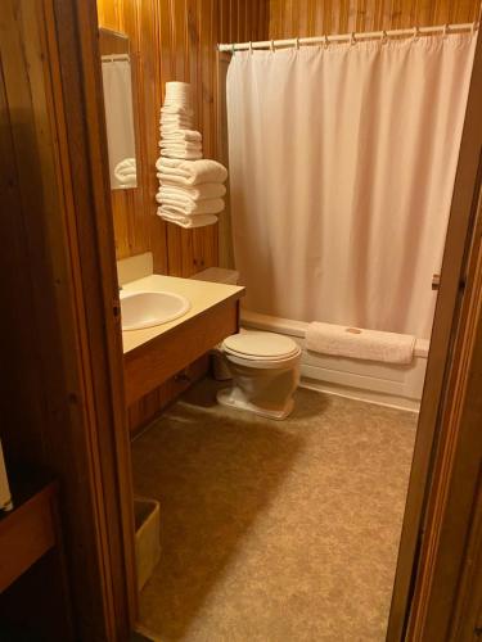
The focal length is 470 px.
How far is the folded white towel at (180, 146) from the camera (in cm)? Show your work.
Edge pixels: (158, 144), (202, 146)
Physical size ≈ 21.6 cm
Apparent size = √((202 − 158)² + (146 − 144)²) = 44 px
Distance = focal length × physical size ÷ apparent size = 470 × 21.6 ÷ 44 = 230.7 cm
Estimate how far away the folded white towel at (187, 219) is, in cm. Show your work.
Edge pixels: (156, 213), (217, 222)
Physical size ≈ 31.3 cm
Apparent size = √((217 − 156)² + (222 − 213)²) = 62 px
Distance = focal length × physical size ÷ apparent size = 470 × 31.3 ÷ 62 = 237.3 cm
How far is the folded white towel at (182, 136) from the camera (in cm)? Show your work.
Edge pixels: (161, 134), (202, 137)
Physical size ≈ 19.7 cm
Apparent size = √((202 − 161)² + (137 − 134)²) = 41 px
Distance = focal length × physical size ÷ apparent size = 470 × 19.7 ÷ 41 = 225.8 cm
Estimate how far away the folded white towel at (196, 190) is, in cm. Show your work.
Edge pixels: (157, 191), (226, 191)
Physical size ≈ 34.0 cm
Apparent size = 226 − 157 = 69 px
Distance = focal length × physical size ÷ apparent size = 470 × 34.0 ÷ 69 = 231.6 cm
